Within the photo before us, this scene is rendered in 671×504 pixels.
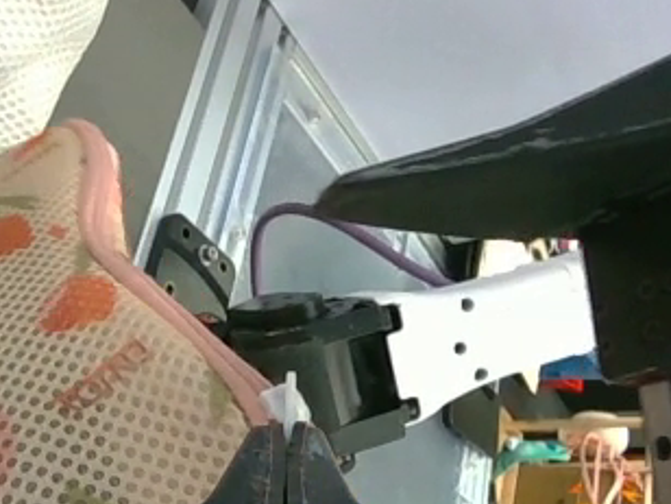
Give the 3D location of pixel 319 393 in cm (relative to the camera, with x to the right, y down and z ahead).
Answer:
(-0.8, 6.5, 38.8)

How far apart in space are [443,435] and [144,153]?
469mm

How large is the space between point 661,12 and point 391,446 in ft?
1.300

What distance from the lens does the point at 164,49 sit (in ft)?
1.780

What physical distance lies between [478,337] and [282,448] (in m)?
0.310

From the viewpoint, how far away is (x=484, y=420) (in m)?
0.920

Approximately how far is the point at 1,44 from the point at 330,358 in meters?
0.190

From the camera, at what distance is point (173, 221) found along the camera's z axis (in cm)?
51.1

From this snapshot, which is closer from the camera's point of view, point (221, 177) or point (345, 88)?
point (221, 177)

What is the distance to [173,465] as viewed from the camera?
0.498 feet

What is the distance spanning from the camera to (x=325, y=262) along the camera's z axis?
688 mm

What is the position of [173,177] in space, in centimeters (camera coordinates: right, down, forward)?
(-10.1, -4.5, 53.0)

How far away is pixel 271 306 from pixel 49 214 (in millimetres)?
201

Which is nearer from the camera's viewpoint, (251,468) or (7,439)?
(251,468)

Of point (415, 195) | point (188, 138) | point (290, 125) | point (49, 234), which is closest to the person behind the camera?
point (415, 195)

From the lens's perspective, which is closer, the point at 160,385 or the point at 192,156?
the point at 160,385

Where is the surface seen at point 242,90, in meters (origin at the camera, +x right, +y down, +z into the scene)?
(-0.066, -0.112, 0.606)

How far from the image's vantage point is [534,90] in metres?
0.703

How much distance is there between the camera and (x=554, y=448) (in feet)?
10.105

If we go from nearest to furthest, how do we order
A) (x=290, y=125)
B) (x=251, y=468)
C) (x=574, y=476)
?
(x=251, y=468) → (x=290, y=125) → (x=574, y=476)

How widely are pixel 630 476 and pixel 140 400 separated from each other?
3.048 meters

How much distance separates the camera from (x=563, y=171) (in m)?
0.182

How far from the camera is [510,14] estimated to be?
639mm
